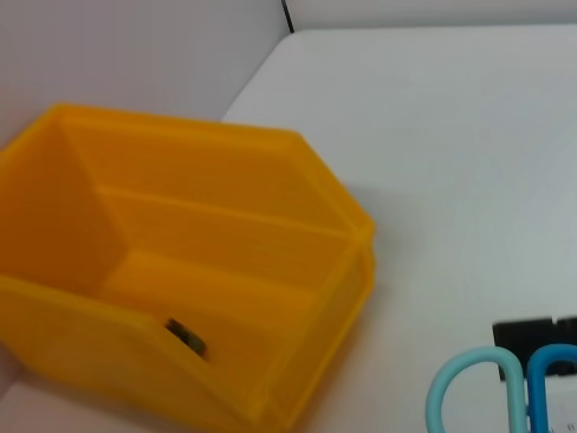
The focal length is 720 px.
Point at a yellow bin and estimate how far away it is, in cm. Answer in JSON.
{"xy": [143, 221], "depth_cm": 49.0}
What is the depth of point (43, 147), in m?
0.445
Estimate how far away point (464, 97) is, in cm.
58.4
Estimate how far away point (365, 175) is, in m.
0.541
